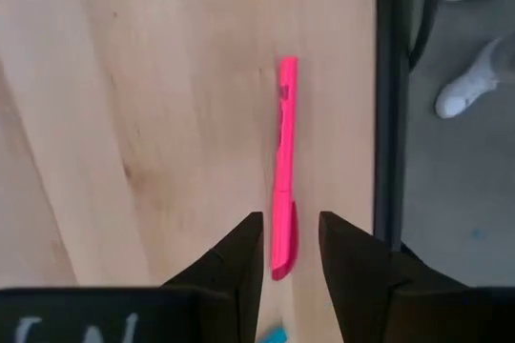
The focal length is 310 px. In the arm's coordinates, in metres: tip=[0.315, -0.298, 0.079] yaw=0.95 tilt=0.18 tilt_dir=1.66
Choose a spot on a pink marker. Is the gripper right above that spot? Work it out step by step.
Pink marker: pixel (283, 203)
Spot straight below the gripper: (263, 174)
Offset right in the picture ≈ 0.012 m
Offset up in the picture ≈ -0.017 m
Picture right, in the arm's axes = (cos(yaw), sin(yaw)) = (cos(0.95), sin(0.95)) = (0.582, 0.813)
Picture up, in the arm's axes = (-sin(yaw), cos(yaw)) = (-0.813, 0.582)
Move = offset right × picture right + offset up × picture up = 0.012 × (0.582, 0.813) + (-0.017) × (-0.813, 0.582) = (0.021, 0.000) m
Target = tip + move = (0.315, -0.298) + (0.021, 0.000) = (0.336, -0.298) m
Length of the move = √(0.021² + 0.000²) = 0.021 m
Lined up (within 0.02 m)? 0.021 ≥ 0.02, so no
